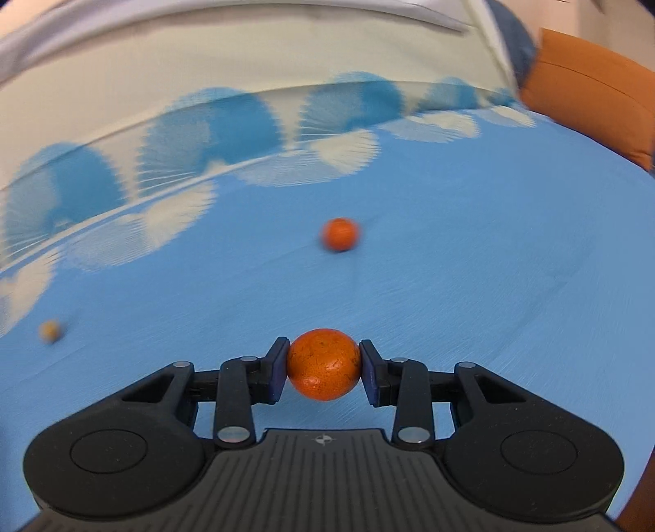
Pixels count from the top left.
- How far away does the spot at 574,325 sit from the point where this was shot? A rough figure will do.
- Approximately 22 cm.
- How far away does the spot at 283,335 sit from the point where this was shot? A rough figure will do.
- Approximately 25 cm.
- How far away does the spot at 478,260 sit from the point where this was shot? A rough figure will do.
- Approximately 30 cm.
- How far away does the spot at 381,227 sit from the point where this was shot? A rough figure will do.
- Approximately 35 cm.
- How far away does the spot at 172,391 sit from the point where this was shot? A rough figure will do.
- Approximately 7 cm.
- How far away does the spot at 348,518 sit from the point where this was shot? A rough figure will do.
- Approximately 4 cm.
